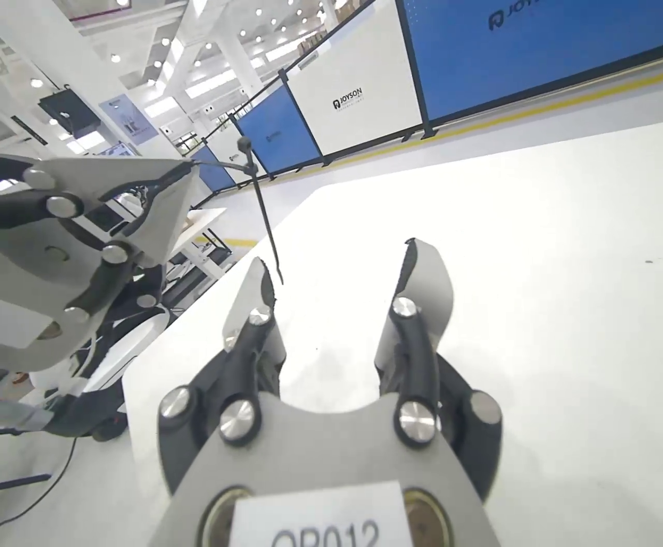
Of the surface at (570,63) and the surface at (109,25), the lower depth value goes to the surface at (570,63).
Relative to the camera, the surface at (420,56) sits at a depth of 5.9ft.
The depth at the surface at (389,44) is 6.0ft.
From the lens, the surface at (591,144) is about 1.0ft away.
The surface at (558,268) is at a depth of 0.7ft.
The depth at the surface at (111,163) is 0.3ft.
